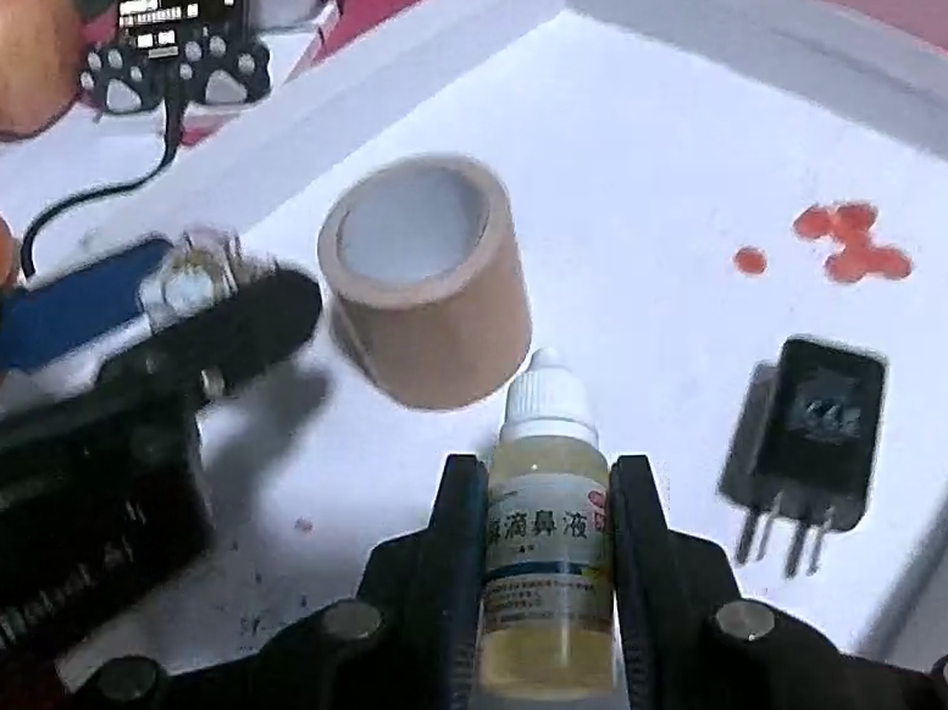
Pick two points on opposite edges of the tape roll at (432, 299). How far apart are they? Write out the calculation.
True size ≈ 6.7 cm
Edges: (400, 160), (449, 410)
Size in pixels = √((449 - 400)² + (410 - 160)²) = 255 px
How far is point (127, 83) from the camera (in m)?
0.29
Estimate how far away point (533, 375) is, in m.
0.13
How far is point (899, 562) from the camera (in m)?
0.16
